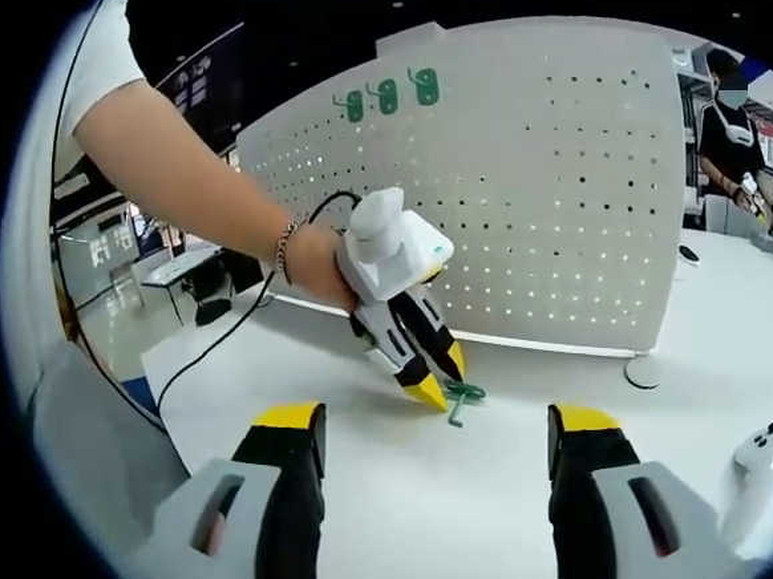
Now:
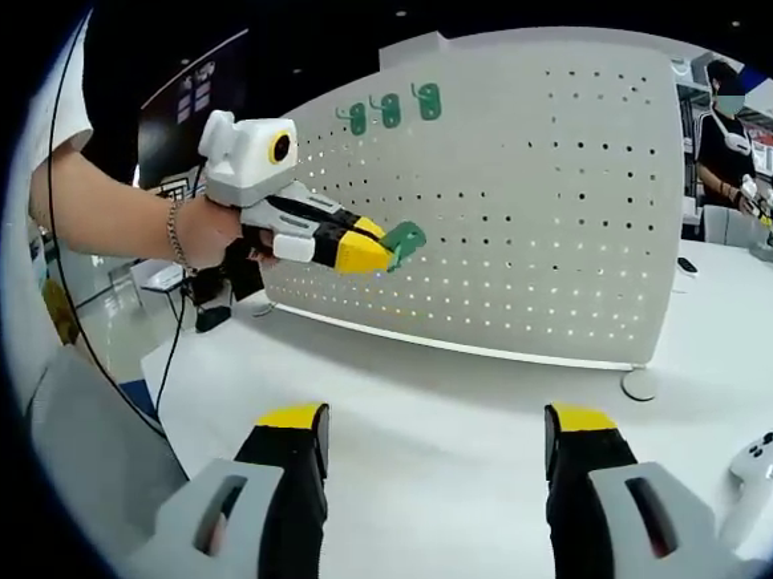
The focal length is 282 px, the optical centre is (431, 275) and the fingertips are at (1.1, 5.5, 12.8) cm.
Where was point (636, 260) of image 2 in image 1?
[638, 245]
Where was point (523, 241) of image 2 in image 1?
[524, 225]
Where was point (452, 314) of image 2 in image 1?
[452, 300]
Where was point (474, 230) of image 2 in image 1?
[474, 215]
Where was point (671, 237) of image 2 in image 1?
[673, 222]
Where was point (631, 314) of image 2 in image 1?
[634, 299]
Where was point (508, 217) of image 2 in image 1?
[507, 201]
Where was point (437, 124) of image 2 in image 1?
[435, 109]
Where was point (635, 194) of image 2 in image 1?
[636, 177]
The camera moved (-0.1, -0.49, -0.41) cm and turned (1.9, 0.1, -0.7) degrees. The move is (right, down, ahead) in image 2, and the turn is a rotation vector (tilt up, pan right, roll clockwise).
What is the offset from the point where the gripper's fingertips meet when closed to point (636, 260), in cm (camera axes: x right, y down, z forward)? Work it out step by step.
Same point in image 1: (638, 245)
Lens distortion: too large to triangulate
Depth ≈ 23.7 cm
Right of the camera ≈ 21.5 cm
Down from the camera ≈ -1.5 cm
Offset = (right, down, depth) − fingertips = (21.5, -1.5, 23.7) − (1.1, 5.5, 12.8) = (20.4, -7.0, 10.9) cm
Is that point where the fingertips would close? no
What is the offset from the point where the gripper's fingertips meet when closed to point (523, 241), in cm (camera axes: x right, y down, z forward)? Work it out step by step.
Same point in image 1: (524, 225)
Lens distortion: small
Corrected for the turn = (524, 225) rotated by (-1.9, -0.1, 0.7) degrees = (524, 236)
Parallax in y = 236 − 241 = -5 px, too small to triangulate
Depth ≈ 28.7 cm
Right of the camera ≈ 9.8 cm
Down from the camera ≈ -3.7 cm
Offset = (right, down, depth) − fingertips = (9.8, -3.7, 28.7) − (1.1, 5.5, 12.8) = (8.7, -9.2, 15.9) cm
Is that point where the fingertips would close? no
